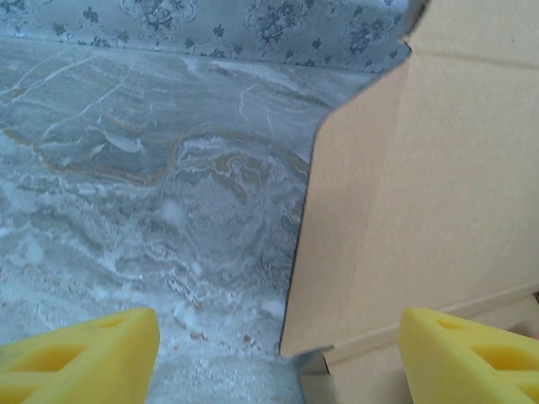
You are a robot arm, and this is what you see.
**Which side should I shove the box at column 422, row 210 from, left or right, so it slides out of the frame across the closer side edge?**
left

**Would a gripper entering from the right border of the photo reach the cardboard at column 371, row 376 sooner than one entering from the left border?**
yes

